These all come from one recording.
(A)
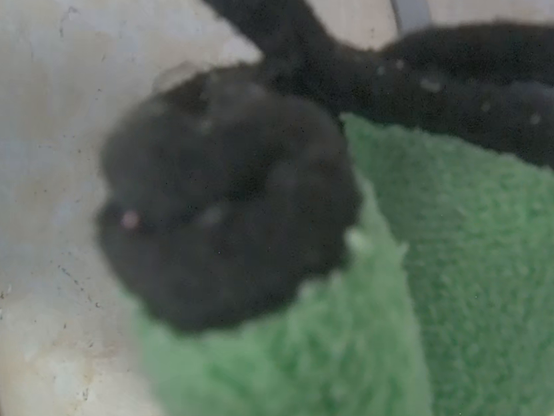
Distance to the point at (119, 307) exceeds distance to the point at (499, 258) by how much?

Just about 244 mm.

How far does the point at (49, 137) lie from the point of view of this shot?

Somewhere near 296 mm.

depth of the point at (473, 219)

Somewhere near 58 mm.

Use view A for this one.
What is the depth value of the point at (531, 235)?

Depth: 56 mm.

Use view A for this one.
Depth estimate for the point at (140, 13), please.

I'd say 247 mm.

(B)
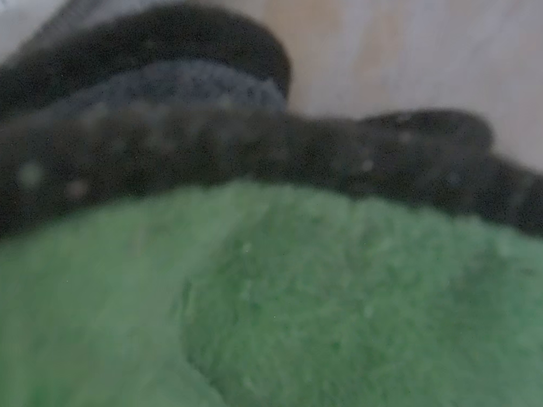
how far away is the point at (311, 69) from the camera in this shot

Estimated at 80 mm.

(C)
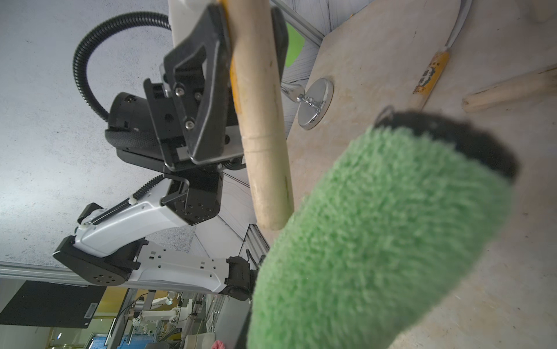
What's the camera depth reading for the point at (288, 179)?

Depth: 102 mm.

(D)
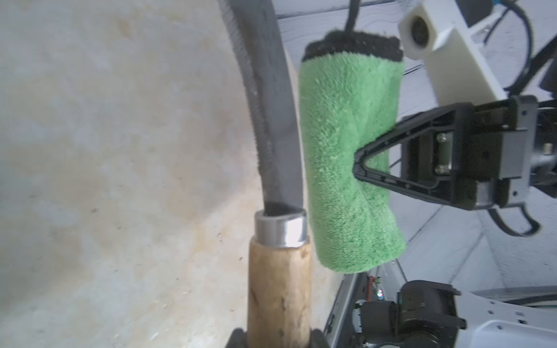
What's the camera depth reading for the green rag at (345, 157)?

Somewhere near 164 mm.

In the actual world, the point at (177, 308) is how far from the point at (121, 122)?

Roughly 161 mm in a straight line.

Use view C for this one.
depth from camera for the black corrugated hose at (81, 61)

Looks like 176 mm.

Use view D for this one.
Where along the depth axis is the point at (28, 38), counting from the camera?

Looks like 180 mm.

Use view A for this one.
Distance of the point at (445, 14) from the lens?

That's 173 mm.

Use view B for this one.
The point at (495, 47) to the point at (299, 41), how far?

The distance is about 36 mm.

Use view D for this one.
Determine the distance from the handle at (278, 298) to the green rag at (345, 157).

Just about 118 mm.

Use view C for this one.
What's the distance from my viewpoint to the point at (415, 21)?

Close to 362 mm.

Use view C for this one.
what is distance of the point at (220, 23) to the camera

I'd estimate 80 mm.

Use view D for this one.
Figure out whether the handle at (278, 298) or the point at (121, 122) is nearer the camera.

The handle at (278, 298) is nearer the lens.

